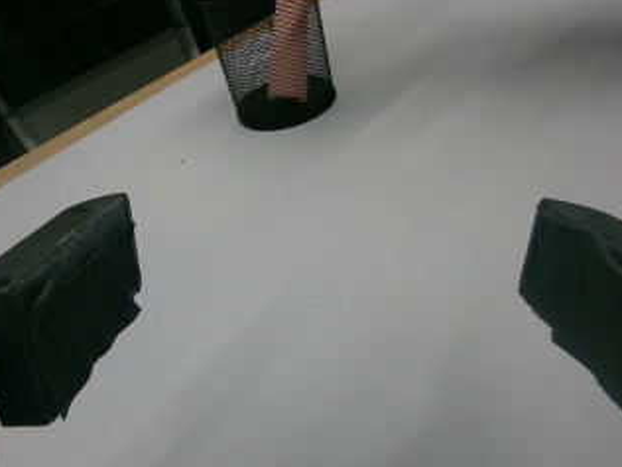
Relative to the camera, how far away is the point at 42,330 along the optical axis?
65mm

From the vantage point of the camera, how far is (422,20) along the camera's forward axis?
1.414ft

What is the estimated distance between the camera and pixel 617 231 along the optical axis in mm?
75

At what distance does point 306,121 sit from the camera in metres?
0.325

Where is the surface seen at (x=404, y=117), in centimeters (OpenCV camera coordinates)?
(6.5, -8.2, 30.2)

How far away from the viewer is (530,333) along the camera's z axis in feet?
0.544

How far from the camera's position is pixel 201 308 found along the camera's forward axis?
0.209 metres

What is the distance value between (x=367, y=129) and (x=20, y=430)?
0.846ft

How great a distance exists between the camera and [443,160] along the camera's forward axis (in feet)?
0.841

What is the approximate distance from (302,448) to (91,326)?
102 millimetres

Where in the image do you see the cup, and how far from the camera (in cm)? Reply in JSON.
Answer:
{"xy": [282, 99], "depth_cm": 31.9}

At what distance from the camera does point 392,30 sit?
16.83 inches

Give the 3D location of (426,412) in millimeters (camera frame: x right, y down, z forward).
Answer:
(41, 63, 152)

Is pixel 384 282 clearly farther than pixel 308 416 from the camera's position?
Yes

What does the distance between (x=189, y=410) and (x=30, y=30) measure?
70.85 inches

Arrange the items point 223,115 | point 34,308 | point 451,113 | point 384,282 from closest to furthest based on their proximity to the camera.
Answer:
point 34,308 → point 384,282 → point 451,113 → point 223,115

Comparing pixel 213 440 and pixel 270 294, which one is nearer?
pixel 213 440

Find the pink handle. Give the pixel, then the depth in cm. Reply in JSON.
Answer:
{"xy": [290, 44], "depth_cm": 29.2}
